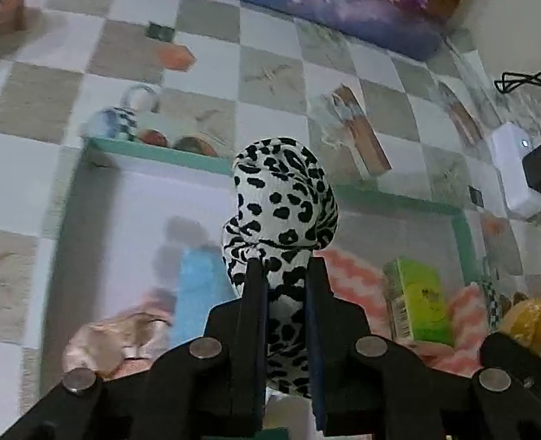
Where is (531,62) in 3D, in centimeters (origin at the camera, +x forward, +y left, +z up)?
(53.3, -43.7, 24.8)

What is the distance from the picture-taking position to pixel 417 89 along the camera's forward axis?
0.409 meters

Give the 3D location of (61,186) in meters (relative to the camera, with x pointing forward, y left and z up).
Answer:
(0.229, 0.131, 0.018)

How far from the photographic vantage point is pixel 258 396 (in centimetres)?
7.3

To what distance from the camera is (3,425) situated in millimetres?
160

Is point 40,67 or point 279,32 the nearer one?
point 40,67

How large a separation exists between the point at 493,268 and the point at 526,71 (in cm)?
41.9

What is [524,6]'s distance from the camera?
17.71 inches

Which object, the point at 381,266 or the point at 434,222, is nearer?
the point at 381,266

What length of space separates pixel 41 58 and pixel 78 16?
0.192ft

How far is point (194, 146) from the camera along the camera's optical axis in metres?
0.276

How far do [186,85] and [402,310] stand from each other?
224mm

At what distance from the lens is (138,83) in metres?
0.279

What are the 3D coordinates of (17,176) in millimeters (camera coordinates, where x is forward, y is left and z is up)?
(218, 160, 22)

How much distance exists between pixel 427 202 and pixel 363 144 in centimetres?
7.8

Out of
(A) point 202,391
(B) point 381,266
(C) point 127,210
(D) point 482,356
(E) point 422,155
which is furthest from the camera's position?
(E) point 422,155

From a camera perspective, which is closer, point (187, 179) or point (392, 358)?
point (392, 358)

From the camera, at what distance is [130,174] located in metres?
0.245

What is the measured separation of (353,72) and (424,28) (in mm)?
129

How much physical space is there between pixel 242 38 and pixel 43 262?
10.03 inches

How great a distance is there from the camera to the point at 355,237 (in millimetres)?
288

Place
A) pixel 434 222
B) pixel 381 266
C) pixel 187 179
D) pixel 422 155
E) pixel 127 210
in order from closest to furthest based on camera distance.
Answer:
pixel 127 210 < pixel 187 179 < pixel 381 266 < pixel 434 222 < pixel 422 155

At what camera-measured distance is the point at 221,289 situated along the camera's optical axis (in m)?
0.210
